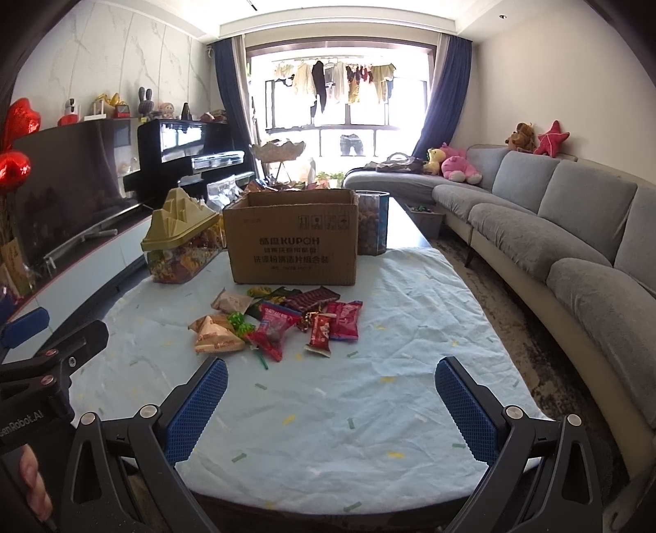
What distance separates the surface at (411,404) from the camera, in metres? -> 0.24 metres
Ranking the surface at (338,178) and the surface at (517,388) by distance from the camera, which comes out farther? -> the surface at (338,178)
For this image, is the surface at (322,113) less than 6 metres away from the camera? (Y/N) -> Y
What's the distance to the surface at (302,271) from the camera position, in metres? -> 0.45 metres
